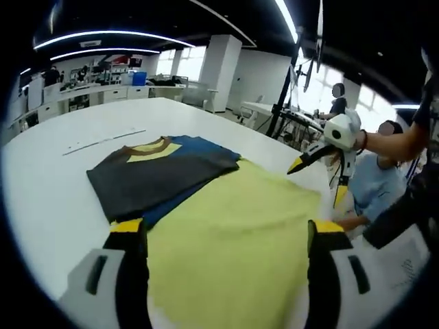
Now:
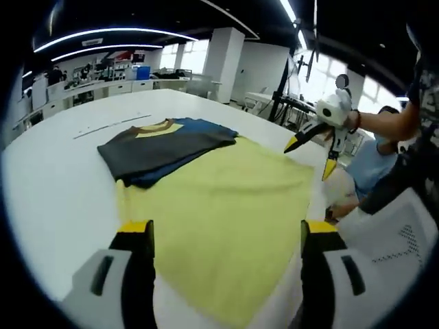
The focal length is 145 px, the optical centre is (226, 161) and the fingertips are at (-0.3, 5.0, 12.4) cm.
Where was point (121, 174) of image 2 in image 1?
[113, 213]
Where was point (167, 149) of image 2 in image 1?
[163, 180]
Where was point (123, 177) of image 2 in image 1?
[116, 217]
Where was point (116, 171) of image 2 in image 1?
[108, 208]
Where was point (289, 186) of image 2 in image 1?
[294, 217]
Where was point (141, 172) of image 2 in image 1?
[137, 211]
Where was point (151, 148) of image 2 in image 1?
[146, 177]
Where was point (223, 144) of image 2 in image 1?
[226, 171]
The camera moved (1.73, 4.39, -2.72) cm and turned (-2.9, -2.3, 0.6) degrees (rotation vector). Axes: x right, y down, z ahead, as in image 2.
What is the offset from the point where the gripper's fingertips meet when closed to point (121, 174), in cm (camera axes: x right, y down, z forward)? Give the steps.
In image 1: (113, 213)
Lens distortion: too large to triangulate
Depth ≈ 17.4 cm
Right of the camera ≈ -15.7 cm
Down from the camera ≈ 2.0 cm
From the fingertips = (right, down, depth) − fingertips = (-15.7, 2.0, 17.4) − (-0.3, 5.0, 12.4) = (-15.4, -3.0, 5.0) cm
Between the fingers? no
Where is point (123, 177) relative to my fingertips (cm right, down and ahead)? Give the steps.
In image 1: (116, 217)
Lens distortion: too large to triangulate
Depth ≈ 17.5 cm
Right of the camera ≈ -15.4 cm
Down from the camera ≈ 2.4 cm
From the fingertips = (right, down, depth) − fingertips = (-15.4, 2.4, 17.5) − (-0.3, 5.0, 12.4) = (-15.1, -2.6, 5.1) cm
Between the fingers? no
